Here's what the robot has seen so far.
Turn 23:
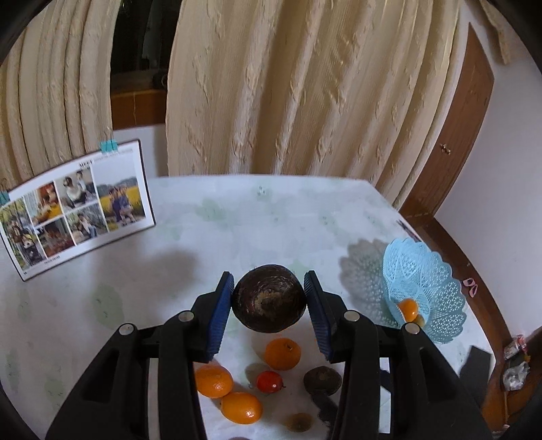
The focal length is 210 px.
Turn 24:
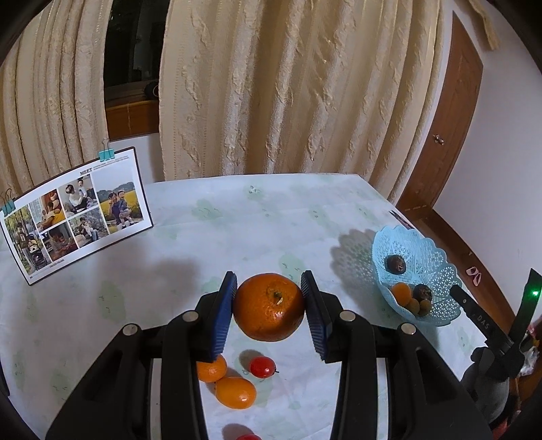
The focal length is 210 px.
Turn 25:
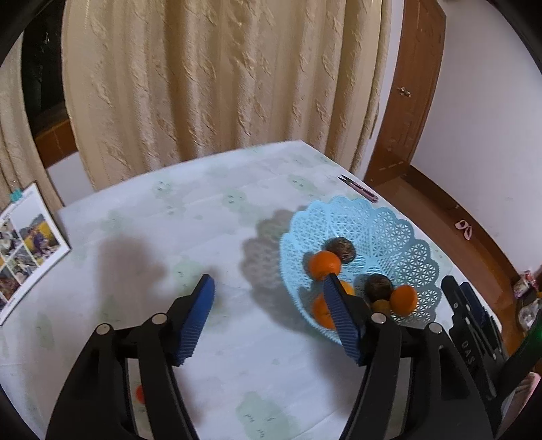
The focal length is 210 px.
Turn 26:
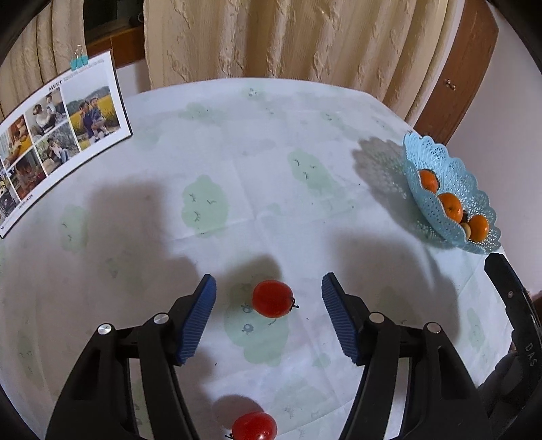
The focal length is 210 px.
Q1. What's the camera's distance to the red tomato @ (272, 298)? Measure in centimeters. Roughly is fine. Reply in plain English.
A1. The z-distance from the camera to the red tomato @ (272, 298) is 13 cm.

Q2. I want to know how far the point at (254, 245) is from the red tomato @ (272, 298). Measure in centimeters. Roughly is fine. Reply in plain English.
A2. The straight-line distance between the point at (254, 245) and the red tomato @ (272, 298) is 5 cm.

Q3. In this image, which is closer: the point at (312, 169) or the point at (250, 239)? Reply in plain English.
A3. Between the point at (312, 169) and the point at (250, 239), the one closer to the camera is the point at (250, 239).

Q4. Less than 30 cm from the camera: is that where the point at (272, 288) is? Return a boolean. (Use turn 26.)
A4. true

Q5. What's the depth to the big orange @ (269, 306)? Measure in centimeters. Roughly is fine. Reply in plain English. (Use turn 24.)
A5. The distance between the lens and the big orange @ (269, 306) is 9 cm.

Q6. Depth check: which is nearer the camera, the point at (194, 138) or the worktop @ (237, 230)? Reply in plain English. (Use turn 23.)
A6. Between the point at (194, 138) and the worktop @ (237, 230), the one more in the foreground is the worktop @ (237, 230).

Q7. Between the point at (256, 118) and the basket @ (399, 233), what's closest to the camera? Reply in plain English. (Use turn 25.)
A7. Between the point at (256, 118) and the basket @ (399, 233), the one closer to the camera is the basket @ (399, 233).

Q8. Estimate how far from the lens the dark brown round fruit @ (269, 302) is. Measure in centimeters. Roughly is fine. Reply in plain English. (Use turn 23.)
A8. The dark brown round fruit @ (269, 302) appears at a camera distance of 10 cm.

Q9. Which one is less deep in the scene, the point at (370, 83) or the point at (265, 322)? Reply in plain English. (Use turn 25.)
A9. Of the point at (370, 83) and the point at (265, 322), nearest the camera position is the point at (265, 322).

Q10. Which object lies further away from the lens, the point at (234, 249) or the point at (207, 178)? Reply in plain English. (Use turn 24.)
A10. For the point at (234, 249) versus the point at (207, 178), the deeper object is the point at (207, 178).

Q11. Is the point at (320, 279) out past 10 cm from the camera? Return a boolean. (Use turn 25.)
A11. true

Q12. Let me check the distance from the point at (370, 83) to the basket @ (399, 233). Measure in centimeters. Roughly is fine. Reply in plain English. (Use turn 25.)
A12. A string stretched from the point at (370, 83) to the basket @ (399, 233) would measure 79 cm.

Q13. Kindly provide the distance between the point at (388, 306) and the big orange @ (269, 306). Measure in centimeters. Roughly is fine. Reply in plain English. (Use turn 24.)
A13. The distance separating the point at (388, 306) and the big orange @ (269, 306) is roughly 28 cm.

